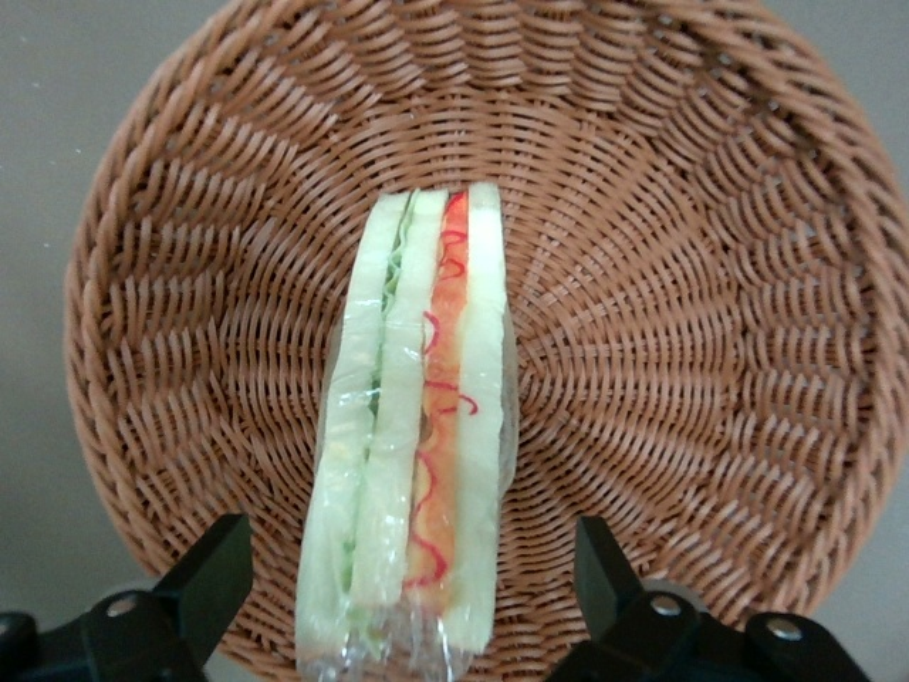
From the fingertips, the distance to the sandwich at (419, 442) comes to 3 cm.
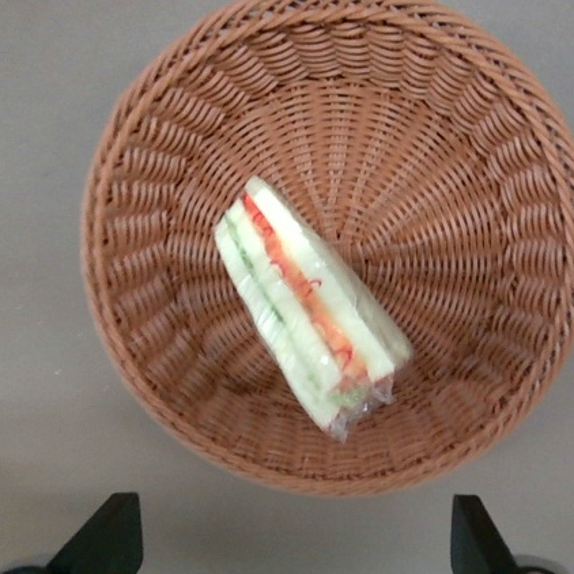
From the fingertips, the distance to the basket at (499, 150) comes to 24 cm.
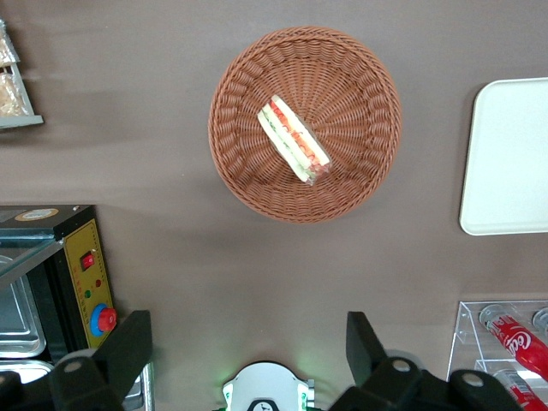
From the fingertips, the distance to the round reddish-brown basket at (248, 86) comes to 44 cm.
